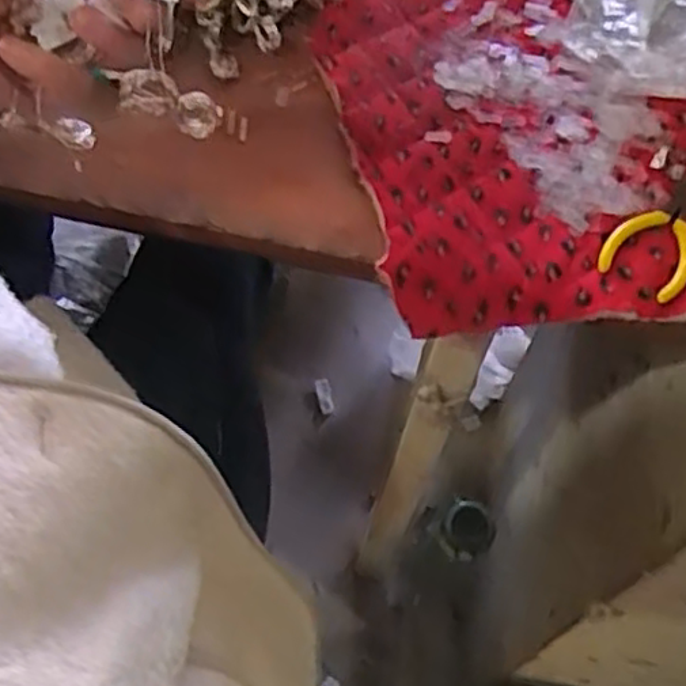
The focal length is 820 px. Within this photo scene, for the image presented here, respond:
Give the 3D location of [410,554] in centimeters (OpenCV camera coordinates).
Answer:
(9.7, 30.2, 115.8)

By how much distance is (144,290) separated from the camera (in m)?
0.721

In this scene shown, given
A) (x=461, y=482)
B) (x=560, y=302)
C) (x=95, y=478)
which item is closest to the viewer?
(x=95, y=478)

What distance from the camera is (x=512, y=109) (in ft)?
1.910

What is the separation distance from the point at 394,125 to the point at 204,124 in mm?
215

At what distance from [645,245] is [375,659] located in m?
0.750

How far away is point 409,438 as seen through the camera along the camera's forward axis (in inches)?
30.39

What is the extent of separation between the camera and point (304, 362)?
1297 millimetres

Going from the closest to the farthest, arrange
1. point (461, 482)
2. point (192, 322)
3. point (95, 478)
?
point (95, 478) < point (192, 322) < point (461, 482)

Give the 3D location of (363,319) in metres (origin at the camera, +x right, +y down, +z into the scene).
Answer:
(0.033, -0.037, 1.343)

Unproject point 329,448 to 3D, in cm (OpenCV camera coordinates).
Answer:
(-2.1, 16.6, 126.9)

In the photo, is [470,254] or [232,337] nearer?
[470,254]

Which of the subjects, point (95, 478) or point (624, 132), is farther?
point (624, 132)

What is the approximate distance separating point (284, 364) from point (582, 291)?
2.778ft

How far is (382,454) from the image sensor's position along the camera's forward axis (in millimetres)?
1239

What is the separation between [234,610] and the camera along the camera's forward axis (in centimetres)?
48.9

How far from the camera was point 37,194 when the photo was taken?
1.739 feet

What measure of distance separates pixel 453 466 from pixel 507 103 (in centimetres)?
68.9

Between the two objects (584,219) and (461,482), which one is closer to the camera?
(584,219)

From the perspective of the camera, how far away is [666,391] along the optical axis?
1.974 feet

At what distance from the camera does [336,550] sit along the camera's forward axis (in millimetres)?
1166

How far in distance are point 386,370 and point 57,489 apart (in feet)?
3.516

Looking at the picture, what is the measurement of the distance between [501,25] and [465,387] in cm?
27.8
